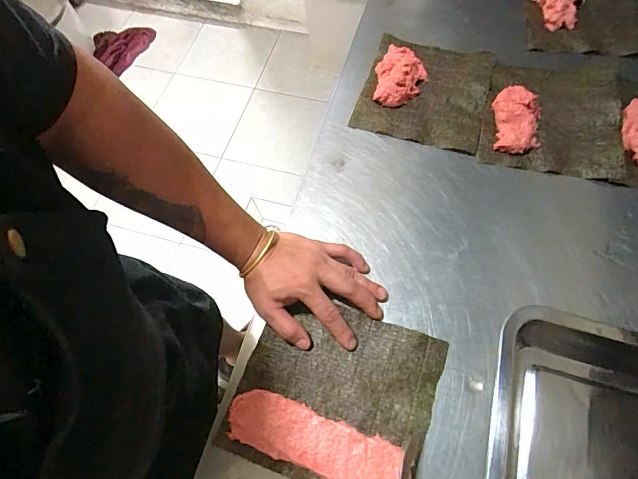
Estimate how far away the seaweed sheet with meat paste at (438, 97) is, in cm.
59.6
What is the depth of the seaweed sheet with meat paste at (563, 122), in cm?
56.3
